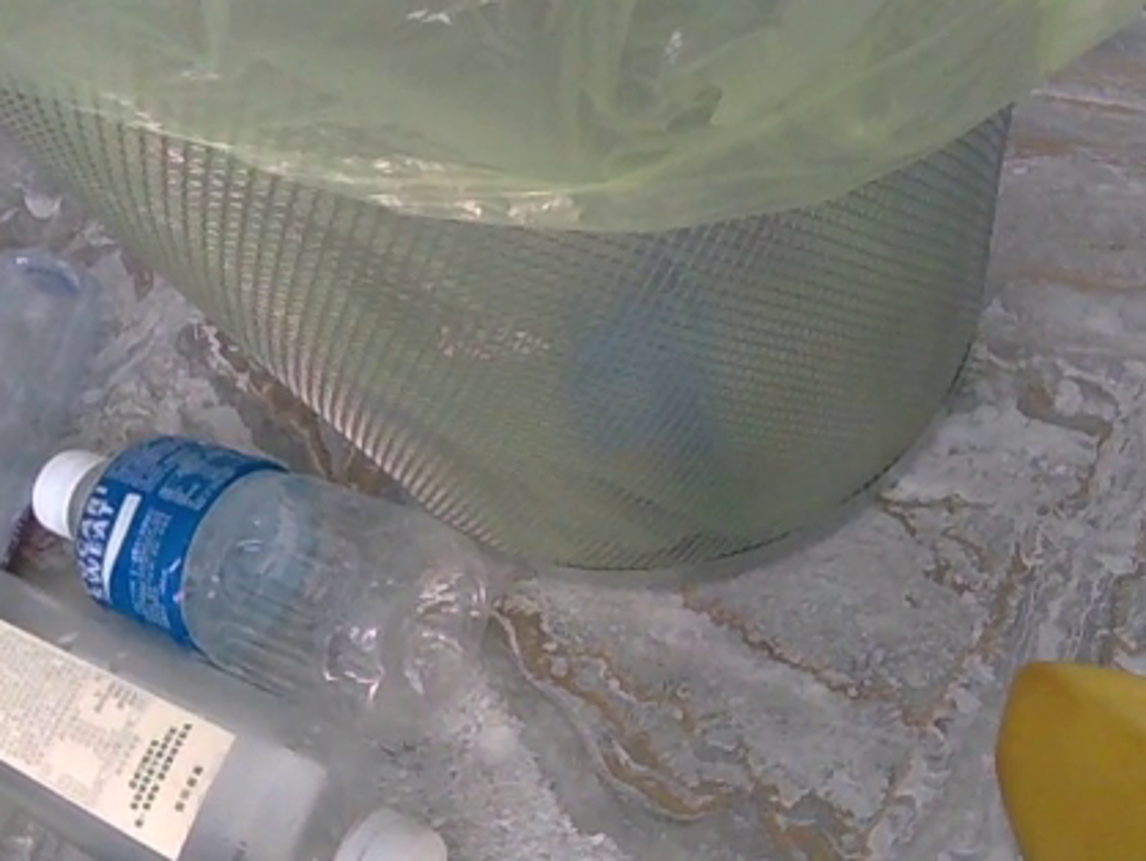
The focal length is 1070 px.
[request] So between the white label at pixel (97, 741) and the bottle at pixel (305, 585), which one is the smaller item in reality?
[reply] white label
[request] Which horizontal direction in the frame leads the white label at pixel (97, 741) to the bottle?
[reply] right
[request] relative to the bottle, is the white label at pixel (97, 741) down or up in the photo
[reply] down
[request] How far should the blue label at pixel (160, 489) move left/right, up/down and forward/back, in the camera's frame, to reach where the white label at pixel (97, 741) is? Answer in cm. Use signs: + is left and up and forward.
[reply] [0.8, -6.4, -3.5]
